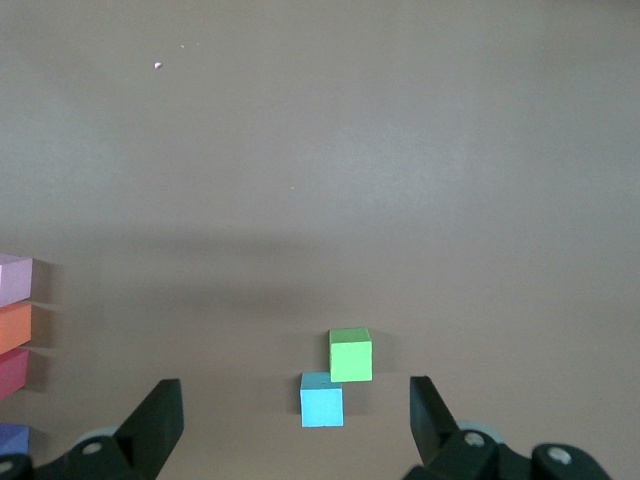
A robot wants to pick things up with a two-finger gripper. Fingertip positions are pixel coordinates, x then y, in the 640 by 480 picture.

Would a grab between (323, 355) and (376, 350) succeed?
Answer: Yes

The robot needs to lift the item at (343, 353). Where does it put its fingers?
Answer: [[324, 353], [375, 352]]

